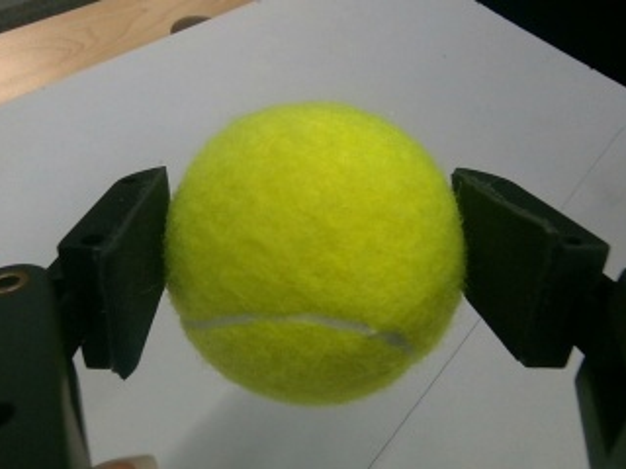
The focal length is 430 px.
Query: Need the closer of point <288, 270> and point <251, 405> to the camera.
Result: Point <288, 270>
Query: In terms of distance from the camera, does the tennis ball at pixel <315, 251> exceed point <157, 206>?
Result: No
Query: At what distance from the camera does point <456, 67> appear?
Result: 37.9 cm
